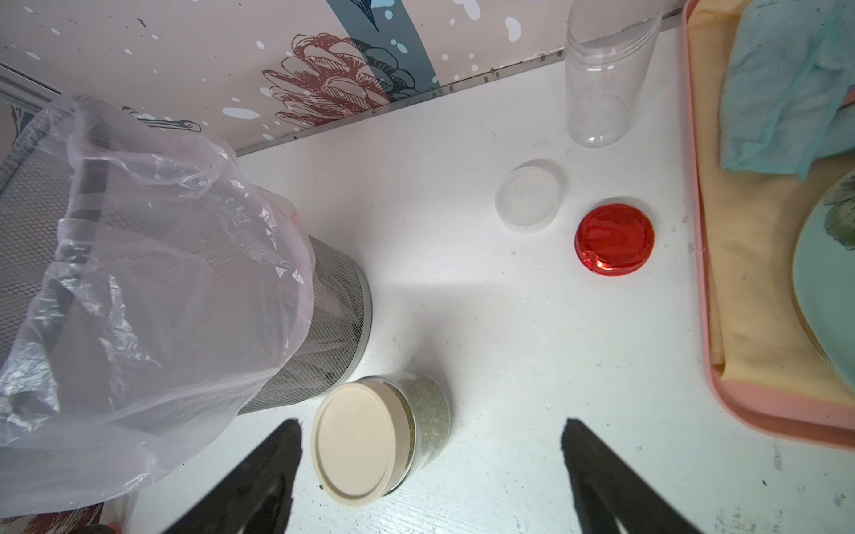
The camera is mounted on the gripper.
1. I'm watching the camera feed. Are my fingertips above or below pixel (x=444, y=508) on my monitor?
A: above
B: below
A
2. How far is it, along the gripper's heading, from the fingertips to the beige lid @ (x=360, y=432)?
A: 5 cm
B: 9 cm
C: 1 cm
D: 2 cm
B
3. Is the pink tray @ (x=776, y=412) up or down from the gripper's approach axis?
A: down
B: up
A
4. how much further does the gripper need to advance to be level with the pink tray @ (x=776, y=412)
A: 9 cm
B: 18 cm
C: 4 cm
A
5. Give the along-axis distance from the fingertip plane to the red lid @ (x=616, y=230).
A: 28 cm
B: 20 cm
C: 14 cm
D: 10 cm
B
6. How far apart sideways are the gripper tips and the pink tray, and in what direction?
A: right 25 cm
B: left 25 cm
A
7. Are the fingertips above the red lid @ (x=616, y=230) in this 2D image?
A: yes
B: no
B
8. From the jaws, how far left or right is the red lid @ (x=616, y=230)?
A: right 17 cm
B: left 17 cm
A
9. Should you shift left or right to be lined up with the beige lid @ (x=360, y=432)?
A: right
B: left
B
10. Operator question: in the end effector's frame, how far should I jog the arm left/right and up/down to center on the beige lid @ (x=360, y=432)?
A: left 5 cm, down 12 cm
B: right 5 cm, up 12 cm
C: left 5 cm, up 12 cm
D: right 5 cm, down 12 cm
A
